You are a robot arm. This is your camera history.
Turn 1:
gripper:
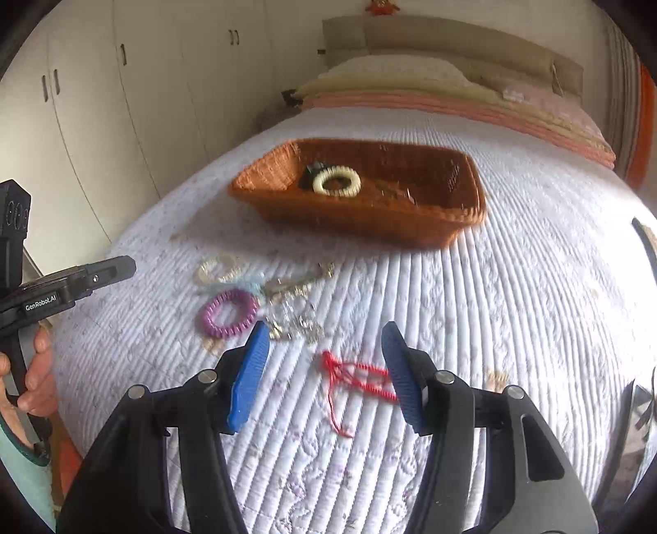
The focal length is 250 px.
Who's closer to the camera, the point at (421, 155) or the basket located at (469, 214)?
The basket located at (469, 214)

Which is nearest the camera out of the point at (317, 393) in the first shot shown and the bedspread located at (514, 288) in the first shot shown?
The point at (317, 393) in the first shot shown

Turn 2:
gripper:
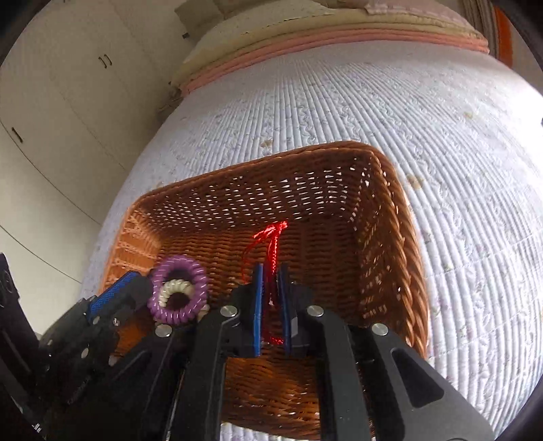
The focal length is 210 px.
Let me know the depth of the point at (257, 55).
~694 millimeters

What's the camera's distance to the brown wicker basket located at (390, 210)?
~106 millimeters

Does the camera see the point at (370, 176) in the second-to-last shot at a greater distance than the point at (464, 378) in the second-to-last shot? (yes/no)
Yes

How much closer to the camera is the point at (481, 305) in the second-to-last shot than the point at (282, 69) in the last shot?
330 millimeters

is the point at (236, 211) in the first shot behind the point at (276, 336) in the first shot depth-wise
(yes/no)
Yes

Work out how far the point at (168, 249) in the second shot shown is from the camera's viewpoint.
~234 millimeters

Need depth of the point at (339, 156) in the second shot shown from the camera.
~146 millimeters

